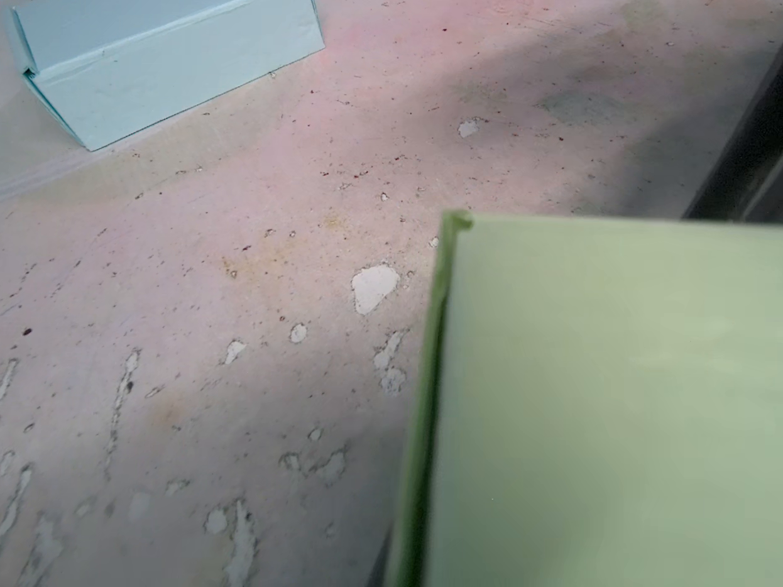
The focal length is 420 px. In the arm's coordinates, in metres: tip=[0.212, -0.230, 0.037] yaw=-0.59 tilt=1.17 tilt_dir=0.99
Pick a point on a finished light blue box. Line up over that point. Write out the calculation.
Finished light blue box: pixel (130, 47)
Where the gripper would land: (446, 522)
Offset right in the image ≈ -0.163 m
Offset up in the image ≈ 0.199 m
Image right, in the arm's axes = (cos(yaw), sin(yaw)) = (cos(-0.59), sin(-0.59)) = (0.831, -0.556)
Image up, in the arm's axes = (-sin(yaw), cos(yaw)) = (0.556, 0.831)
Move = offset right × image right + offset up × image up = -0.163 × (0.831, -0.556) + 0.199 × (0.556, 0.831) = (-0.025, 0.256) m
Target = tip + move = (0.212, -0.230) + (-0.025, 0.256) = (0.187, 0.026) m
Distance to move = √((-0.025)² + 0.256²) = 0.257 m
Lined up before the move (within 0.02 m)? 0.257 ≥ 0.02, so no
